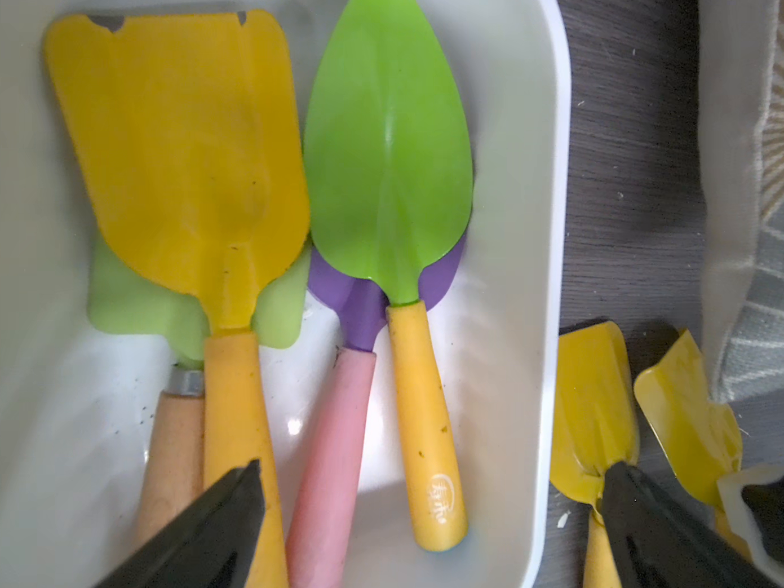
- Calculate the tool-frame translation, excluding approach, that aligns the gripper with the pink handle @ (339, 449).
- left: 33 millimetres, then down: 34 millimetres
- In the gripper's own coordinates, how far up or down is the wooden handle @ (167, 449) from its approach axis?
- down: 21 millimetres
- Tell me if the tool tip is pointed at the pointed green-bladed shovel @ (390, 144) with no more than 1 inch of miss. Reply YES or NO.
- NO
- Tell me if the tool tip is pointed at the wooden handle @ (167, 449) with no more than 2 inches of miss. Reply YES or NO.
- NO
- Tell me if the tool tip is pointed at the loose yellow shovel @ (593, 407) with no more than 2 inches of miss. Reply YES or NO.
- NO
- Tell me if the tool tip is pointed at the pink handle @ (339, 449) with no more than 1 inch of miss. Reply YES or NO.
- NO
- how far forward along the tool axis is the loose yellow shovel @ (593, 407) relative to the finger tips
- 91 millimetres
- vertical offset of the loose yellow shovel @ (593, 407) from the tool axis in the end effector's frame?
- down: 63 millimetres
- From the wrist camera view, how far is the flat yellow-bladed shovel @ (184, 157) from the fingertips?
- 122 millimetres
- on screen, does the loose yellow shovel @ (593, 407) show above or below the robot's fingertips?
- above
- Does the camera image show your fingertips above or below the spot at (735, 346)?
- below
